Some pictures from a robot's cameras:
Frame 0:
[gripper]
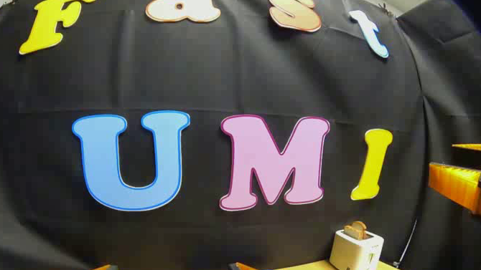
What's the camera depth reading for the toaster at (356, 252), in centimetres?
Relative to the camera, the toaster at (356, 252) sits at a depth of 62 cm.
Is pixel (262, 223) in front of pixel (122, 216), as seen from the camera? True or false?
False
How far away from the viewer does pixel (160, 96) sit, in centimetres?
The z-distance from the camera to pixel (160, 96) is 59 cm.
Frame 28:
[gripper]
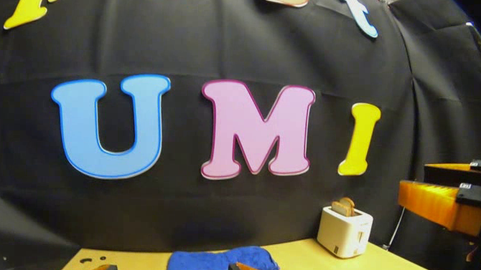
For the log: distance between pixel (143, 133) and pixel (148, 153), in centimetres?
The distance separating pixel (143, 133) and pixel (148, 153) is roughly 6 cm.
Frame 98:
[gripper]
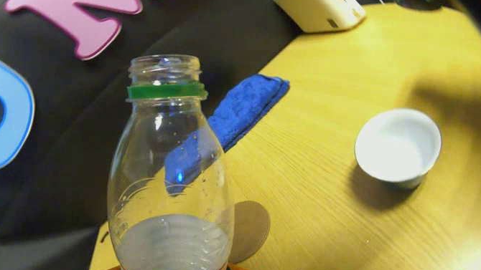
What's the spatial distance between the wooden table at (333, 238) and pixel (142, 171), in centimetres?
As the crow flies, the wooden table at (333, 238) to pixel (142, 171) is 18 cm.
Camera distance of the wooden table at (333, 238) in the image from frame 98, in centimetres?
Relative to the camera, the wooden table at (333, 238) in the image from frame 98 sits at a depth of 18 cm.
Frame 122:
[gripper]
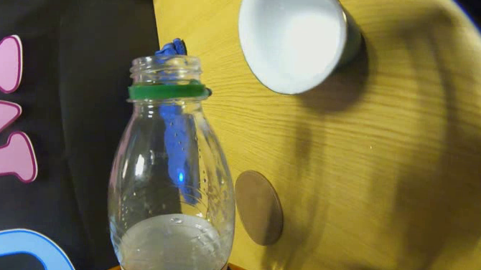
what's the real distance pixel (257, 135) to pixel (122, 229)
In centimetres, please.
The direct distance between pixel (257, 135) and pixel (122, 229) works out to 17 cm.
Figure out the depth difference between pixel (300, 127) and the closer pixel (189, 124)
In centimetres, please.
Pixel (300, 127) is more remote from the camera than pixel (189, 124) by 9 cm.
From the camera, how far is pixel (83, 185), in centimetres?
Relative to the camera, pixel (83, 185) sits at a depth of 39 cm.
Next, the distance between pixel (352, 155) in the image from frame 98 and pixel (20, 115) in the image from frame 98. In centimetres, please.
Between pixel (352, 155) in the image from frame 98 and pixel (20, 115) in the image from frame 98, the distance is 57 cm.
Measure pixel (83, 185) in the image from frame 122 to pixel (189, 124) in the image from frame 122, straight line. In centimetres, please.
A string stretched from pixel (83, 185) in the image from frame 122 to pixel (189, 124) in the image from frame 122 would measure 44 cm.
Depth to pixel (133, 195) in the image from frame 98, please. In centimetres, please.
The estimated depth of pixel (133, 195) in the image from frame 98 from the camera is 8 cm.
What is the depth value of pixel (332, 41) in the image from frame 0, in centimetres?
The camera sees pixel (332, 41) in the image from frame 0 at a depth of 79 cm.
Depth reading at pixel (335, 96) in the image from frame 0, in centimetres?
In camera coordinates, pixel (335, 96) in the image from frame 0 has a depth of 75 cm.
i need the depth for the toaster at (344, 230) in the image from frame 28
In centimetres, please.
From the look of it, the toaster at (344, 230) in the image from frame 28 is 66 cm from the camera.
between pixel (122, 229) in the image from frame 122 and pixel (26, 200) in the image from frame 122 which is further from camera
Of the pair pixel (122, 229) in the image from frame 122 and pixel (26, 200) in the image from frame 122, the one farther out is pixel (26, 200) in the image from frame 122.
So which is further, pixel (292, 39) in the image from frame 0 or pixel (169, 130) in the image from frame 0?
Comparing pixel (169, 130) in the image from frame 0 and pixel (292, 39) in the image from frame 0, the more distant object is pixel (292, 39) in the image from frame 0.
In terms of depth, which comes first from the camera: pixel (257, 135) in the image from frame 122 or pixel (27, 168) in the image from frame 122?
Comparing pixel (257, 135) in the image from frame 122 and pixel (27, 168) in the image from frame 122, the smaller distance from the camera belongs to pixel (257, 135) in the image from frame 122.
